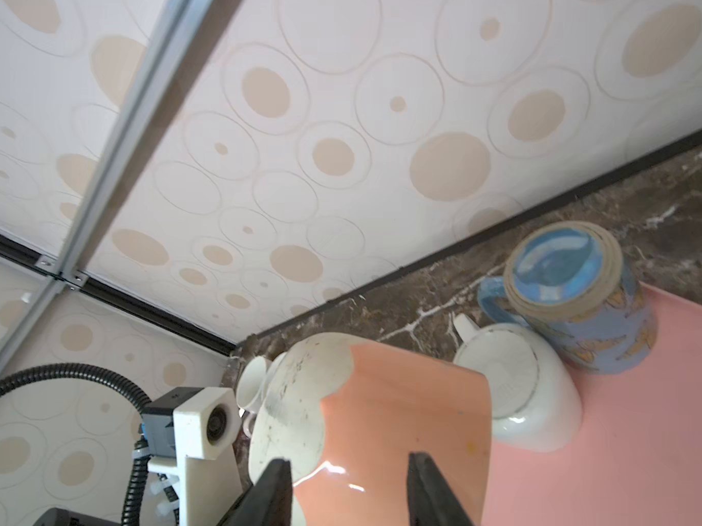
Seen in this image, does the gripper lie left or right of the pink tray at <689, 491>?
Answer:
left
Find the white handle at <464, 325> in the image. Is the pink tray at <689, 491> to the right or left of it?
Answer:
right
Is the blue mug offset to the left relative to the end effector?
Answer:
No
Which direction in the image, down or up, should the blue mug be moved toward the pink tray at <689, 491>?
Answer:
down
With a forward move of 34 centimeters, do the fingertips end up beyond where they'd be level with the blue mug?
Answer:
Yes
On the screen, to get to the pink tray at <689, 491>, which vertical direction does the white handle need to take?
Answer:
down
